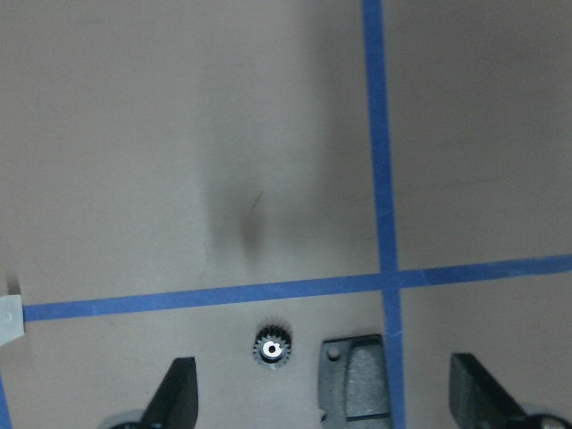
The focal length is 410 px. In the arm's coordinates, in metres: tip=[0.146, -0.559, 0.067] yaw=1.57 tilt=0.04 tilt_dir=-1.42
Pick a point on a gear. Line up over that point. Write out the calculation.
Gear: at (273, 344)
Where the gripper would land: (316, 300)
Error right in the picture ≈ -0.025 m
Error up in the picture ≈ -0.024 m
Picture right, in the arm's axes = (cos(yaw), sin(yaw)) = (cos(1.57), sin(1.57)) = (0.001, 1.000)
Picture up, in the arm's axes = (-sin(yaw), cos(yaw)) = (-1.000, 0.001)
Move = error right × picture right + error up × picture up = -0.025 × (0.001, 1.000) + (-0.024) × (-1.000, 0.001) = (0.024, -0.025) m
Target = tip + move = (0.146, -0.559) + (0.024, -0.025) = (0.170, -0.584) m
Length of the move = √(0.024² + (-0.025)²) = 0.035 m
Lined up to begin with (within 0.02 m)? 0.035 ≥ 0.02, so no
